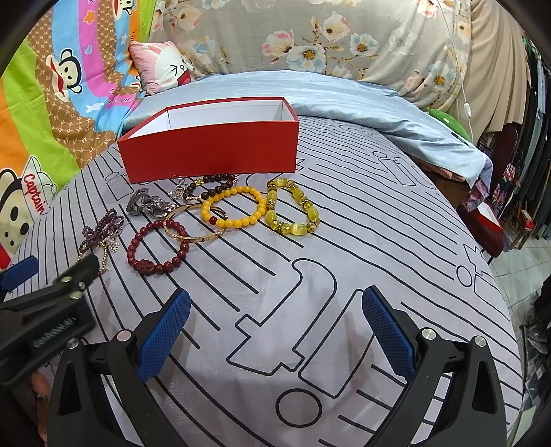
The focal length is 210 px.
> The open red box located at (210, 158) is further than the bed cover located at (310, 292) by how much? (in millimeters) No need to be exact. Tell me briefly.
About 88 mm further away.
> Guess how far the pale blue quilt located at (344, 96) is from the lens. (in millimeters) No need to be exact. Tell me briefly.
621 mm.
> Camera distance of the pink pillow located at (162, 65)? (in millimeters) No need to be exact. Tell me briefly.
About 685 mm.
